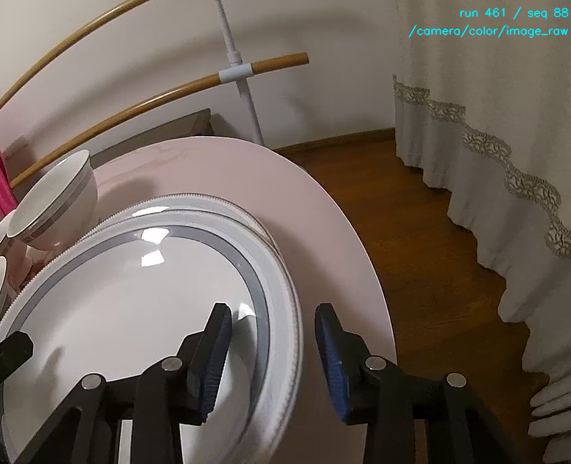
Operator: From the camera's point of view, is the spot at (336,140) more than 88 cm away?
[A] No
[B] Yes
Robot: B
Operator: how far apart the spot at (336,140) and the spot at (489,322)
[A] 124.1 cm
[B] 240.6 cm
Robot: A
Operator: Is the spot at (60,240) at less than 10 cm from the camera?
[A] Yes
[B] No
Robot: B
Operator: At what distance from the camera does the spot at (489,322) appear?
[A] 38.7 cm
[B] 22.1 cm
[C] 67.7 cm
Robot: C
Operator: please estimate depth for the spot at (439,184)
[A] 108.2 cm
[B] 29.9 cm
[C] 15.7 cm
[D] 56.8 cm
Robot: A
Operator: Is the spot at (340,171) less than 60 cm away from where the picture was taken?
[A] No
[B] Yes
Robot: A
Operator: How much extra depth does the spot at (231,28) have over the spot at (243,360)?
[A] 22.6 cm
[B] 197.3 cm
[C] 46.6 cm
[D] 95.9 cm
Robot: D
